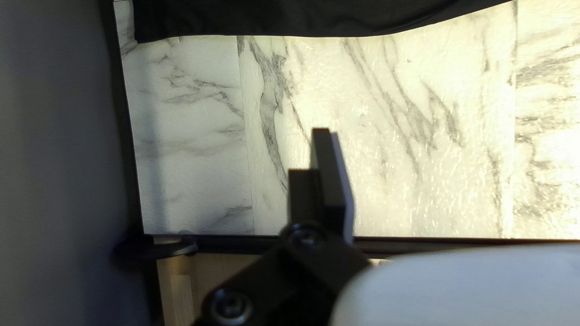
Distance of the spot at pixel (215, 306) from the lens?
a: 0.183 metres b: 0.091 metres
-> b
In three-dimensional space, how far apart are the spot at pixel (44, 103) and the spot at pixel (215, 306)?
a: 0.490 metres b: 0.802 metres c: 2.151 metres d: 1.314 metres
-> a
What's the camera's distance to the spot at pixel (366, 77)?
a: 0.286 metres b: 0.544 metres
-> b
